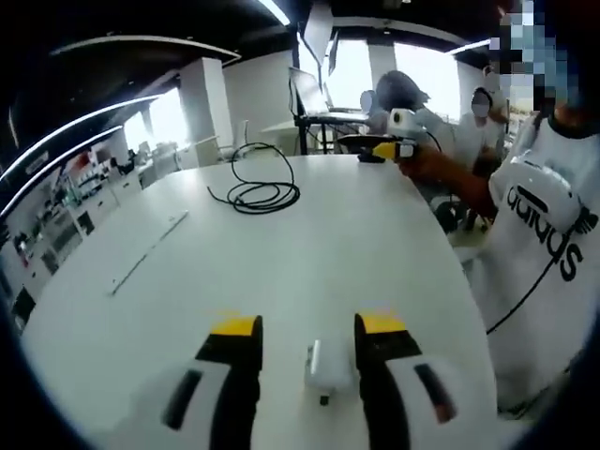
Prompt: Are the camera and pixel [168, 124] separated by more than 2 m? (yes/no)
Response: Yes.

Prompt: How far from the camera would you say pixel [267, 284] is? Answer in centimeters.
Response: 24.7 cm.

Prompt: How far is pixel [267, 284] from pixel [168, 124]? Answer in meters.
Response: 6.471 m.

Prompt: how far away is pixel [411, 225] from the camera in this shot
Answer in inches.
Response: 12.1 in.

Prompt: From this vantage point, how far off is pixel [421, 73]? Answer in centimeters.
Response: 311.5 cm.

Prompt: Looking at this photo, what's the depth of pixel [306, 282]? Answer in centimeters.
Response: 24.3 cm.

